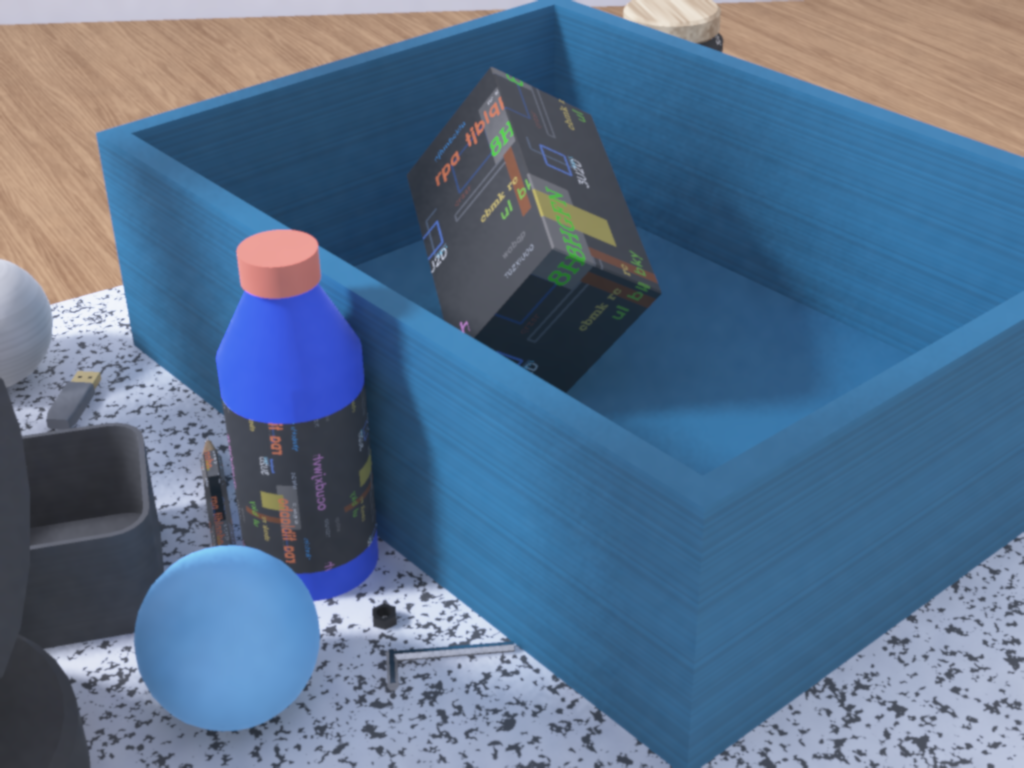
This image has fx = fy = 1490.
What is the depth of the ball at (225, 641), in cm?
52.1
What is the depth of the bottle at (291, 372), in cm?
61.8
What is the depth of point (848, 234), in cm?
76.2
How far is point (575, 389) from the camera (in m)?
0.74
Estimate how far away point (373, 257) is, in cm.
85.7
